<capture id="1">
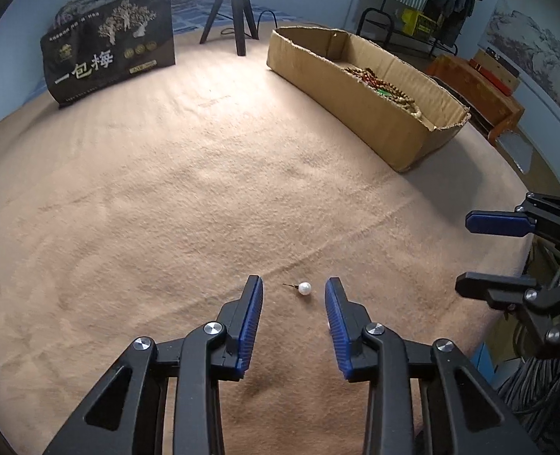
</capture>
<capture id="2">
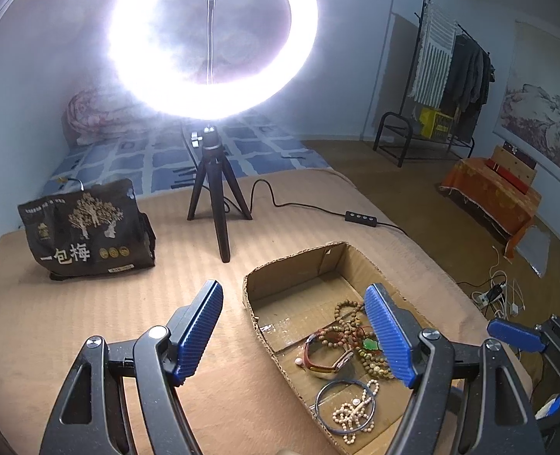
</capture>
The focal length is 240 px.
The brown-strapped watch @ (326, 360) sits 25.5 cm from the camera.
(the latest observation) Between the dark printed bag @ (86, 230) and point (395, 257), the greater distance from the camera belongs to point (395, 257).
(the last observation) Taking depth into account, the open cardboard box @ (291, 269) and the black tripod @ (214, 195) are 15.6 cm apart.
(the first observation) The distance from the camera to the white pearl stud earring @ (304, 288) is 14.8 cm.
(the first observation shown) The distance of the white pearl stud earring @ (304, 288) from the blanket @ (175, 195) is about 11.9 cm.
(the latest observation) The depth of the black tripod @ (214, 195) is 34.3 cm.
